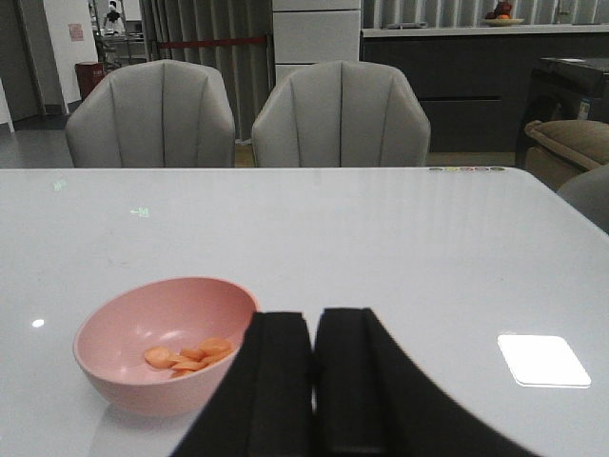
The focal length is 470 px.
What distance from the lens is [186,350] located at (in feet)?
1.227

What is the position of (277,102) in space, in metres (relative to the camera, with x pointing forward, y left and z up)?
(1.234, 0.065, 0.302)

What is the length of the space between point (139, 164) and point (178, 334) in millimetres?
1048

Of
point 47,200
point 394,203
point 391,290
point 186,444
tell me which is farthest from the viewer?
point 47,200

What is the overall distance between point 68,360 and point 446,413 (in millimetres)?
411

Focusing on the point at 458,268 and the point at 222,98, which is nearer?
the point at 458,268

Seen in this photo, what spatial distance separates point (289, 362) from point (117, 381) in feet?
0.793

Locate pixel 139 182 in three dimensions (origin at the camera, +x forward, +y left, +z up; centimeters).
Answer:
(84.8, 29.4, 6.3)

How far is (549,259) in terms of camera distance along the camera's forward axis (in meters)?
0.549

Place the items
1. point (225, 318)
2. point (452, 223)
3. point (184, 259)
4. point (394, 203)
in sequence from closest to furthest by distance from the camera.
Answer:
1. point (225, 318)
2. point (184, 259)
3. point (452, 223)
4. point (394, 203)

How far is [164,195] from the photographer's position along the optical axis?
0.781 metres

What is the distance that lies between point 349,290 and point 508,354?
0.533 feet

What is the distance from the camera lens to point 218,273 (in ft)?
1.767

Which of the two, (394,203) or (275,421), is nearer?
(275,421)

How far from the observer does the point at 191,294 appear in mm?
409

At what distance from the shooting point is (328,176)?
850 millimetres

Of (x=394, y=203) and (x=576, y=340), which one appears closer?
(x=576, y=340)

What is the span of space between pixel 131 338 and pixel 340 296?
0.206 meters

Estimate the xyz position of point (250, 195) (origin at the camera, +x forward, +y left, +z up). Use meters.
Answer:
(0.769, 0.085, 0.035)

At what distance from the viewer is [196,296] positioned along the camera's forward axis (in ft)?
1.343

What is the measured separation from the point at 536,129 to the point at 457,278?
1160 mm

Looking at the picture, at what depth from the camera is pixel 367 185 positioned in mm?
799

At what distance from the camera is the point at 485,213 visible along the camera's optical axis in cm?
67.6
